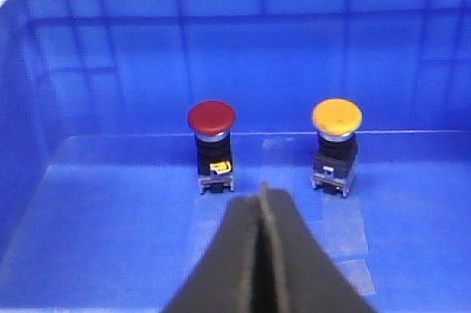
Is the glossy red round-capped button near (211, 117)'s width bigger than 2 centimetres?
yes

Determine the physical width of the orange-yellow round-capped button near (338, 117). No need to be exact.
4 centimetres

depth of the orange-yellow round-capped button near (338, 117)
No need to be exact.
45 centimetres

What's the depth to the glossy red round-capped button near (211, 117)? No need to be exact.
47 centimetres

